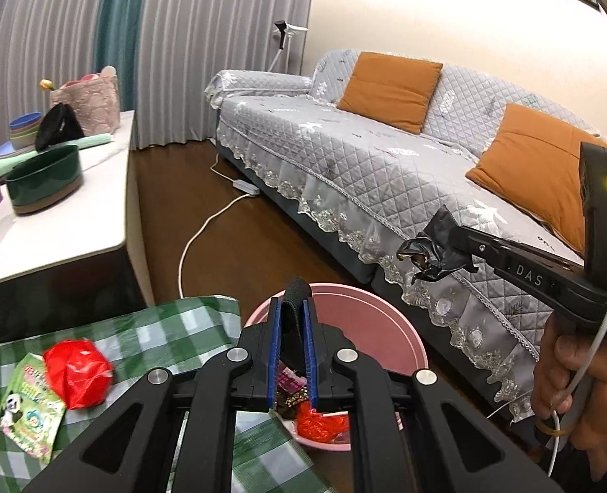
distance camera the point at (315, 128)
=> about 73.7 centimetres
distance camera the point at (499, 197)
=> about 50.0 centimetres
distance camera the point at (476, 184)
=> about 54.1 centimetres
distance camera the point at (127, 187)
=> about 29.8 centimetres
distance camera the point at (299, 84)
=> about 153.7 centimetres
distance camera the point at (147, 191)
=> about 112.4 centimetres
